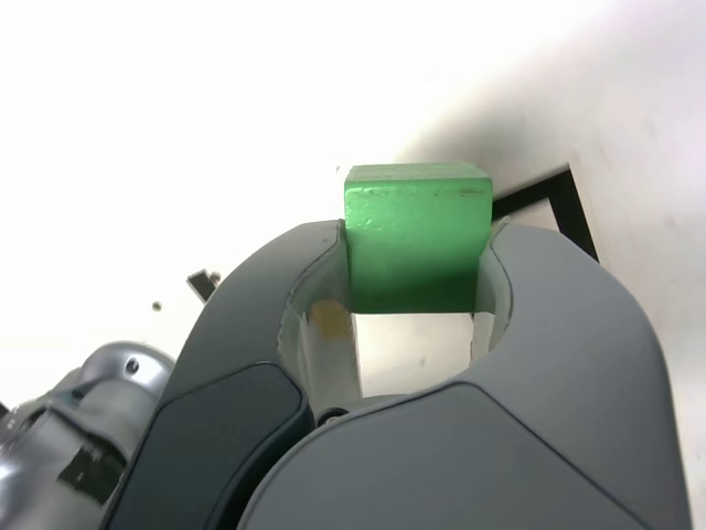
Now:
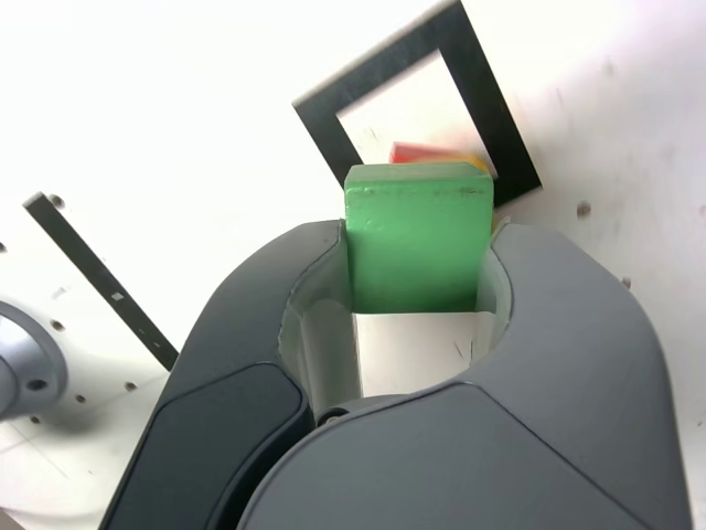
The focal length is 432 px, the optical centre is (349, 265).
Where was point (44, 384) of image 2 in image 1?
hidden
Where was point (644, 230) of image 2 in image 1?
[678, 324]
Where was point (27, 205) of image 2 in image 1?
[190, 278]
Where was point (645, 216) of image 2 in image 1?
[680, 315]
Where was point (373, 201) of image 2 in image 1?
moved
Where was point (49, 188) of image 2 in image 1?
[211, 265]
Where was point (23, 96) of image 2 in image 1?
[205, 198]
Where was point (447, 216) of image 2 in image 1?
moved
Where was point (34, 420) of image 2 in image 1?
hidden
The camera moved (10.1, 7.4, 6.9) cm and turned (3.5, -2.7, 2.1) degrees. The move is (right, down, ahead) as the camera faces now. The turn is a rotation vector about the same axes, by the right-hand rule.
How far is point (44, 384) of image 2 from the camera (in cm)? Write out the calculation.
In image 1: hidden, so can't triangulate
Depth: about 32.7 cm
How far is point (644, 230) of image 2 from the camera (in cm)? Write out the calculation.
In image 1: (678, 324)
Lens distortion: small
Corrected for the turn = (678, 324) rotated by (-3.5, 2.7, -2.1) degrees = (717, 341)
Shift in y = 341 - 230 = 111 px
Pixels from centre = 341 - 265 = 76 px
Depth = (focal length * move down - pixels from centre * move ahead) / shift = (432 * 7.4 - 76 * 6.9) / 111 = (3196.8 - 524.4) / 111 = 2672.4 / 111 = 24.1 cm
